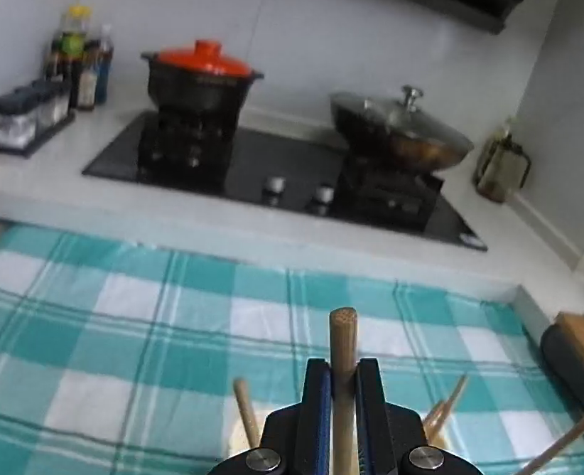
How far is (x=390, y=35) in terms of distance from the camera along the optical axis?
40.67 inches

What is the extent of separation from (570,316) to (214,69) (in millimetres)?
742

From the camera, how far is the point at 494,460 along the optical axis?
1.367 ft

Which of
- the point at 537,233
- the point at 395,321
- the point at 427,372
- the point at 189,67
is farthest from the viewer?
the point at 537,233

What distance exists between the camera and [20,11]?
2.165 ft

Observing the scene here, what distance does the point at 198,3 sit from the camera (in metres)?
0.967

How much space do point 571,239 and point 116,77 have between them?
1.190 m

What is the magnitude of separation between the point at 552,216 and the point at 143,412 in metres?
0.976

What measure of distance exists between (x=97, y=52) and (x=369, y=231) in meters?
0.754

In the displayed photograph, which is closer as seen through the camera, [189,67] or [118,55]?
[189,67]

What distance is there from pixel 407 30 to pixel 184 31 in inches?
22.37

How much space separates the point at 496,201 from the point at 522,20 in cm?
53.6

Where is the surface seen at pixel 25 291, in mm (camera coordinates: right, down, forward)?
(-340, 62, 482)

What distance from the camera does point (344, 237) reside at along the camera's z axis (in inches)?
27.41

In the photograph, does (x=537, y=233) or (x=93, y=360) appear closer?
(x=93, y=360)

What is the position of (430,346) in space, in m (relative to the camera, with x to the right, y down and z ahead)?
(0.193, 0.154, 0.584)

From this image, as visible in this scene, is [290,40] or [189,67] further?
[290,40]

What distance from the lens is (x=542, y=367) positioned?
597mm

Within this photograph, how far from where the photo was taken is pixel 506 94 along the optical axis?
1.112 m

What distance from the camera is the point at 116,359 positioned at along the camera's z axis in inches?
17.21

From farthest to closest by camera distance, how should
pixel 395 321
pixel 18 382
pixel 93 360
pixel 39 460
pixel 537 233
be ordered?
pixel 537 233 > pixel 395 321 > pixel 93 360 > pixel 18 382 > pixel 39 460

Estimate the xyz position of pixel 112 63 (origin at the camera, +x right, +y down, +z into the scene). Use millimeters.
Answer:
(-474, -451, 1015)

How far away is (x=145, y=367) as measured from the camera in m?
0.440
